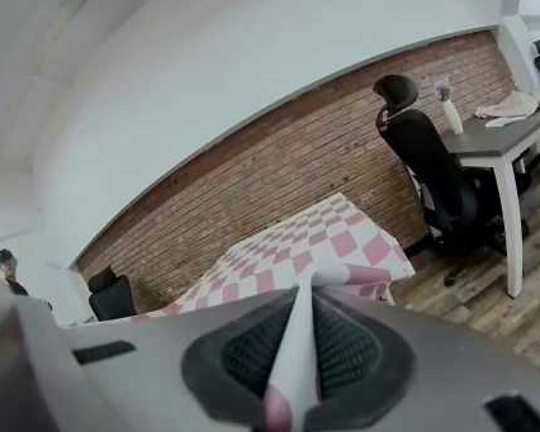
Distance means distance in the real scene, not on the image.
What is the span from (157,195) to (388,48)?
2054mm

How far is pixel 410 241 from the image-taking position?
1203 millimetres

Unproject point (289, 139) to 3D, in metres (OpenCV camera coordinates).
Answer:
(0.123, -0.511, 1.223)

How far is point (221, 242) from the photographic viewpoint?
1.517 metres

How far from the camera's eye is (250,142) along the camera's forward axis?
128.3 centimetres

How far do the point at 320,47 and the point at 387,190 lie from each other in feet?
3.496

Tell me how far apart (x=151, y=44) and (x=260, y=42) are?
94.7 cm

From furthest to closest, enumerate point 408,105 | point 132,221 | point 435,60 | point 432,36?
1. point 132,221
2. point 435,60
3. point 432,36
4. point 408,105

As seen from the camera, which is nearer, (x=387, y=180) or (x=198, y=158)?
(x=387, y=180)

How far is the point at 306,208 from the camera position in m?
1.310

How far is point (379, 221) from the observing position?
1219mm

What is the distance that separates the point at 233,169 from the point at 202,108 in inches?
18.53

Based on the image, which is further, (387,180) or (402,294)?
(387,180)

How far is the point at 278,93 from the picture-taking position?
41.09 inches

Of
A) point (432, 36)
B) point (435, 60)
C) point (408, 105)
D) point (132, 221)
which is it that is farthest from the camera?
point (132, 221)

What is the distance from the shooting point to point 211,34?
3.345 feet

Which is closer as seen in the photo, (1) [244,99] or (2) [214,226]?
(1) [244,99]

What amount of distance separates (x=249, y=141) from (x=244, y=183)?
0.973 ft

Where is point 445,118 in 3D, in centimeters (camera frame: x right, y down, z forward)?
(125.7, -70.2, 92.5)

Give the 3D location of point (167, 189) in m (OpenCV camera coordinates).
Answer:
(-0.841, -0.204, 1.517)

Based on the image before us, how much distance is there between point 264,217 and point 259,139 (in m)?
0.547

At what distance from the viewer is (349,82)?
1.039 m

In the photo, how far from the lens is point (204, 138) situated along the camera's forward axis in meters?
1.212
